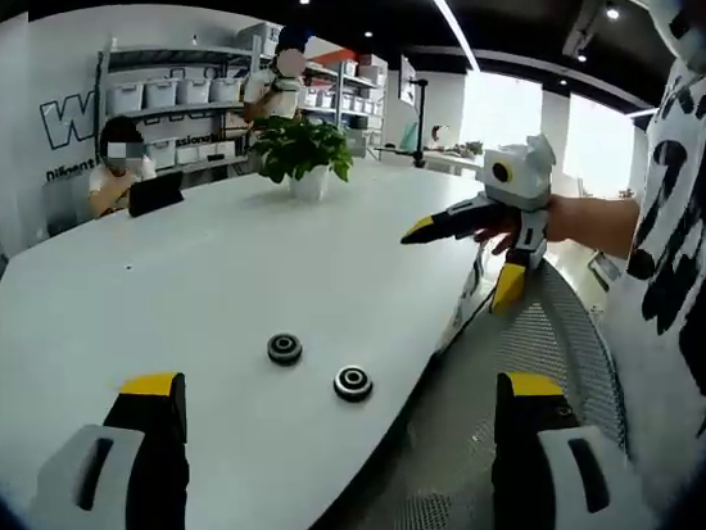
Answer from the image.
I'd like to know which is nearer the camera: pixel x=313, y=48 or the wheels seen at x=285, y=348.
The wheels seen at x=285, y=348 sits closer.
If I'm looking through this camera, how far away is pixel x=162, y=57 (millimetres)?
1428 millimetres or so.
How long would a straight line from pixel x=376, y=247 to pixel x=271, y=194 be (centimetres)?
About 56.5 centimetres, straight-line.
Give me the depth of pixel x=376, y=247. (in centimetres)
It's about 63.6 centimetres away.
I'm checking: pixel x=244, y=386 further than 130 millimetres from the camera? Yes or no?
yes
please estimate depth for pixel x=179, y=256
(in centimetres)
The depth is 53.2 centimetres.
